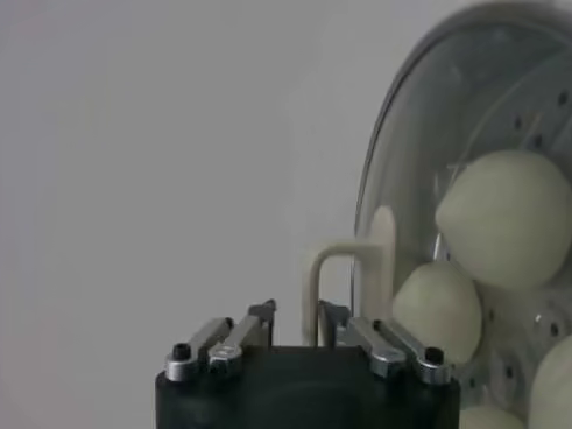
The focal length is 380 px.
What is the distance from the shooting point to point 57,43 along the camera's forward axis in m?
0.493

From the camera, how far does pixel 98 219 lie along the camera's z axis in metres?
0.520

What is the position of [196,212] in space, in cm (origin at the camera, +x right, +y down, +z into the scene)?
(-12.2, -0.2, 52.0)

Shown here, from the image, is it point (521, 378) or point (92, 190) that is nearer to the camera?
point (521, 378)

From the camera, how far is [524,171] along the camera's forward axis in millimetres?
197

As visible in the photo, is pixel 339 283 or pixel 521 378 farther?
pixel 339 283

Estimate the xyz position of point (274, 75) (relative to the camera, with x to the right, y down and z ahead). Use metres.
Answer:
(-0.015, -0.179, 0.495)

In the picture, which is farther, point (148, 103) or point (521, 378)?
point (148, 103)

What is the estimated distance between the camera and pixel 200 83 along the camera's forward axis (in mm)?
500

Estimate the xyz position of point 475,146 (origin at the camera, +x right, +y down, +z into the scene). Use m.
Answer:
(0.128, -0.046, 0.259)

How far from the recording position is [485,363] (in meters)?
0.264

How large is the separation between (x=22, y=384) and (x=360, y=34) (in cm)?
66.3

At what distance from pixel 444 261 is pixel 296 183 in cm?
25.2

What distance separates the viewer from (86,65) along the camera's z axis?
497 millimetres

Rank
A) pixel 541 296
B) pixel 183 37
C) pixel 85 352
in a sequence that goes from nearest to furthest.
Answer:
pixel 541 296 → pixel 183 37 → pixel 85 352

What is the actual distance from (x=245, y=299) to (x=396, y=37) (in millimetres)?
397

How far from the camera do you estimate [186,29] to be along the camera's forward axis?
48.9 centimetres

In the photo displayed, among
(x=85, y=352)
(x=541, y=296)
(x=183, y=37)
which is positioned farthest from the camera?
(x=85, y=352)

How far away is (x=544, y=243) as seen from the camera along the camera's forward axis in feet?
0.621

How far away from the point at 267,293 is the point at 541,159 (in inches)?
15.22

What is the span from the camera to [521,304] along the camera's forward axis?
23.3 cm

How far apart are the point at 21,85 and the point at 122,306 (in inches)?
12.70

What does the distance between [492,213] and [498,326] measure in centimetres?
9.7
